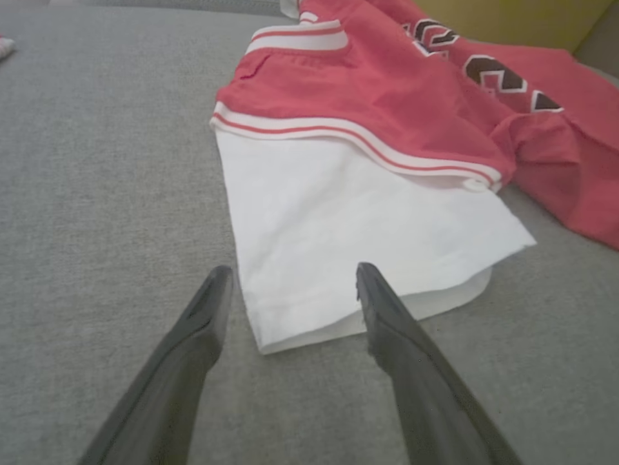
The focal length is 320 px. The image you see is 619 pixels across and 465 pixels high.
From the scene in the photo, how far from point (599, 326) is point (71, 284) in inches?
9.55

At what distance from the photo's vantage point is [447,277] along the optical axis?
0.134m

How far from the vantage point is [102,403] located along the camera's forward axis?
0.093m

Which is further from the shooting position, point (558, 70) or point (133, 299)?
point (558, 70)

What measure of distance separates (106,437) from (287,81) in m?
0.191

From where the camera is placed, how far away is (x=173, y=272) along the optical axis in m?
0.121

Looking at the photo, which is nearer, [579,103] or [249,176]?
[249,176]

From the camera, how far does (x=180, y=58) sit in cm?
21.4

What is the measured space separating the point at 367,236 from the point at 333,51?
14.5cm

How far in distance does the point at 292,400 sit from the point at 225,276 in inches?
1.99

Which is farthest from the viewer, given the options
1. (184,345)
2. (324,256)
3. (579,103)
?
(579,103)

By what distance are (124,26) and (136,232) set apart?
0.672ft

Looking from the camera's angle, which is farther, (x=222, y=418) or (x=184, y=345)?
(x=222, y=418)

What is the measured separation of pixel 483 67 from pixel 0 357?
0.320 metres

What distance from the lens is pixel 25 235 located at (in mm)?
115

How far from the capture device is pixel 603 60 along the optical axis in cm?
62.2

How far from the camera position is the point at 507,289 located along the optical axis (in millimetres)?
156

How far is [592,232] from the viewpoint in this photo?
187mm

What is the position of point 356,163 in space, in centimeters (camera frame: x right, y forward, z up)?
(2.5, 16.9, 3.6)

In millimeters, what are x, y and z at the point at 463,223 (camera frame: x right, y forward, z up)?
(71, 148, 4)

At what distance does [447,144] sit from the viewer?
0.586ft

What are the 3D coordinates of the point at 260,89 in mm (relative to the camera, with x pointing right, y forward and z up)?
(-29, 186, 84)

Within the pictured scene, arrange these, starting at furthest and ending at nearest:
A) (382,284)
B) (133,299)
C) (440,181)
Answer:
(440,181) > (133,299) > (382,284)
